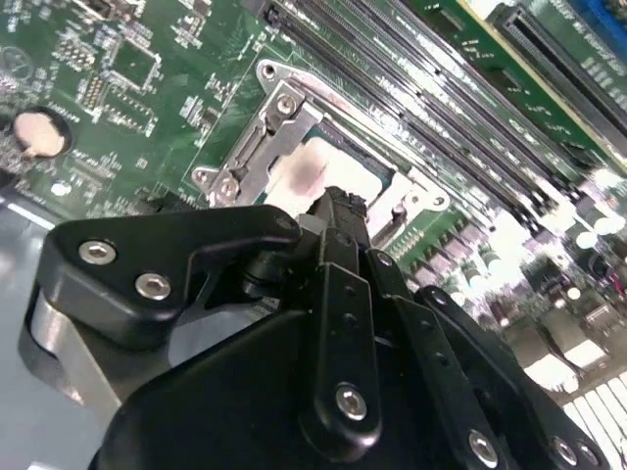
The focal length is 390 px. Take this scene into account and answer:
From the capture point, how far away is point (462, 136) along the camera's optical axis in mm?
162

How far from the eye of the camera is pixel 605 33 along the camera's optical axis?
0.14 meters

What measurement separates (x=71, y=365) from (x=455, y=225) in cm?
16.5

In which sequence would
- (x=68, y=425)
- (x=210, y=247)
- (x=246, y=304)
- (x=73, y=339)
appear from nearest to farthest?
(x=73, y=339) → (x=210, y=247) → (x=246, y=304) → (x=68, y=425)

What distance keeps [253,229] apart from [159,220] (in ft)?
0.08

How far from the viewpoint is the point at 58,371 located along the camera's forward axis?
0.242 feet

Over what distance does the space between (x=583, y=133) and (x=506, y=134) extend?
0.108ft

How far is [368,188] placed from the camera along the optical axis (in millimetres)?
171

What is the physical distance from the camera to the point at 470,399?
2.99 inches

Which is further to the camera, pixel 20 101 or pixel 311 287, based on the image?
pixel 20 101

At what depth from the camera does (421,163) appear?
169mm

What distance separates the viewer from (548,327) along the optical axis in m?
0.21

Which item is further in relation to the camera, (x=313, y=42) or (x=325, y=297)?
(x=313, y=42)

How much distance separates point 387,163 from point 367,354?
0.11m

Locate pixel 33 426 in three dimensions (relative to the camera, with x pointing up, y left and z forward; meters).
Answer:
(-0.131, 0.188, 0.260)

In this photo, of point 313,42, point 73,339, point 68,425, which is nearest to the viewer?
point 73,339

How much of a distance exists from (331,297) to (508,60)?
9.6cm

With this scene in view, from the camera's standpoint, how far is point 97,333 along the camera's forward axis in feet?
0.22

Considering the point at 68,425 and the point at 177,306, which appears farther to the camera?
the point at 68,425

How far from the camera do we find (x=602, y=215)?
0.576ft

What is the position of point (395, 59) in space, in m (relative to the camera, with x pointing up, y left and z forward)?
(0.066, -0.032, 0.147)

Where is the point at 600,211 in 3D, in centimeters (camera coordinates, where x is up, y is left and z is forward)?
(1.0, -13.3, 17.7)

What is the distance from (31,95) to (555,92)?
0.704 feet
